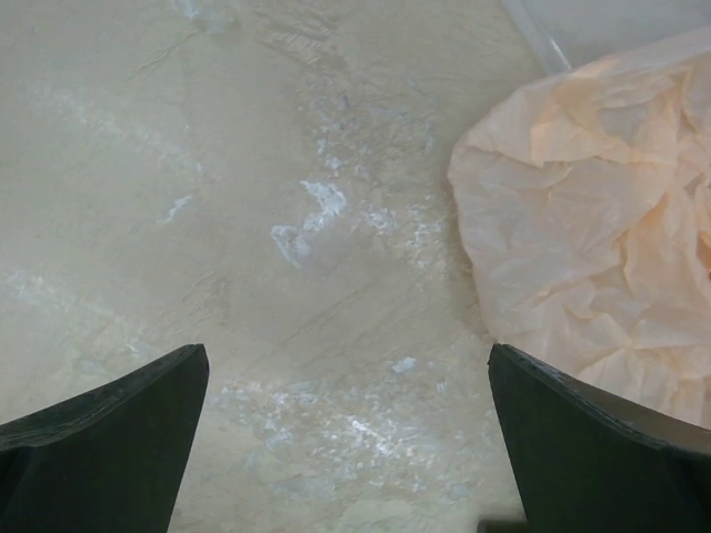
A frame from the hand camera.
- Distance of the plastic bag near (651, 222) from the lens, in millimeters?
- 292 millimeters
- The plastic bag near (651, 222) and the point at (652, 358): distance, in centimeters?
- 8.2 centimeters
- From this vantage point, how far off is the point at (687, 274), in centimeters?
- 28.1 centimeters
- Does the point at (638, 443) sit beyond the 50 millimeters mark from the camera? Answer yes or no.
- yes
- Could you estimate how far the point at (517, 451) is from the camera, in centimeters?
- 12.4 centimeters
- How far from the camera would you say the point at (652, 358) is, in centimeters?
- 27.3 centimeters
